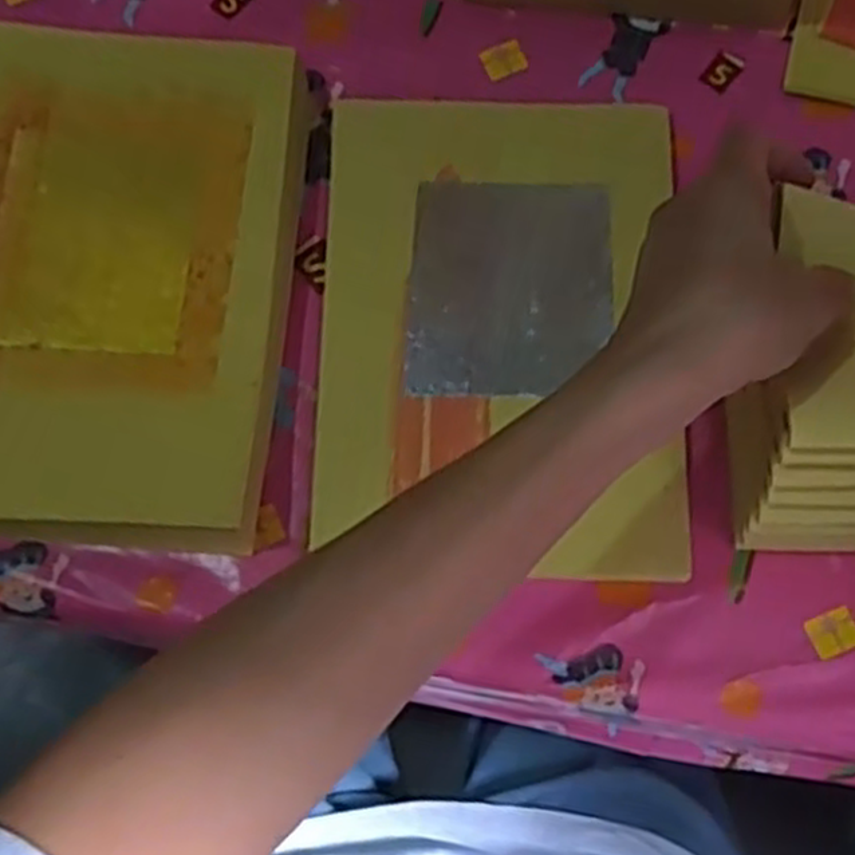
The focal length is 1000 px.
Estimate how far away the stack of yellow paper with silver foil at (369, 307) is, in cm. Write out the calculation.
Edges: (541, 104), (541, 579)
Actual span ≈ 21.6 cm
Span in the image = 579 − 104 = 475 px
Depth = focal length × actual span / span in the image = 1000 × 21.6 / 475 = 45.5 cm
